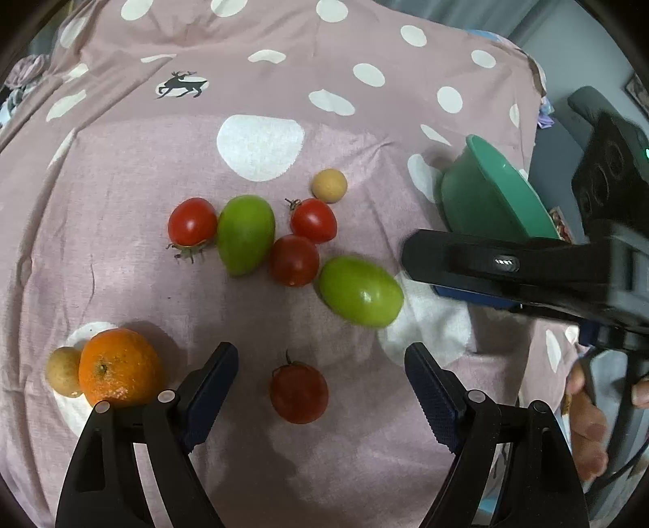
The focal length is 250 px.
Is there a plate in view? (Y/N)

N

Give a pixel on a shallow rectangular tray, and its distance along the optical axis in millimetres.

I can't spot any shallow rectangular tray.

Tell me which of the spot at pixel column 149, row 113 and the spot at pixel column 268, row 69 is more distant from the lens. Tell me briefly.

It would be the spot at pixel column 268, row 69.

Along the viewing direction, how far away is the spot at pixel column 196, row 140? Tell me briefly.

Roughly 144mm from the viewpoint.

